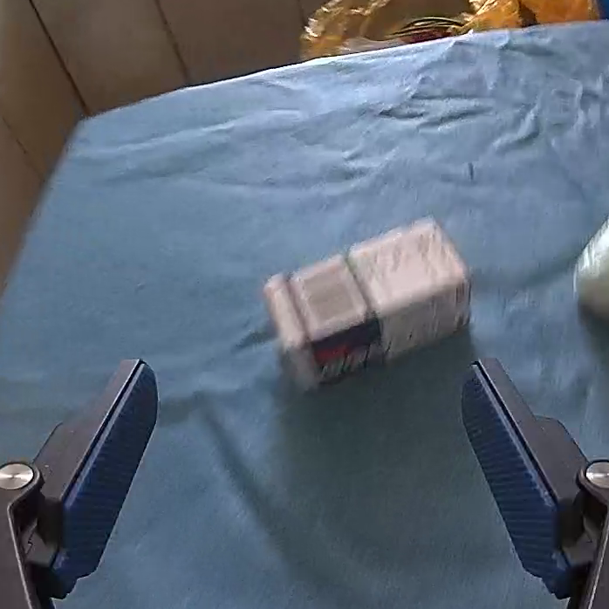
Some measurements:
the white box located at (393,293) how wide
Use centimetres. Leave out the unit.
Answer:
4.8
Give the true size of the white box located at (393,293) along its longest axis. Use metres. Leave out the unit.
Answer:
0.077
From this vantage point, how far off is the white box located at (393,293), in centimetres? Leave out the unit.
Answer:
20.1
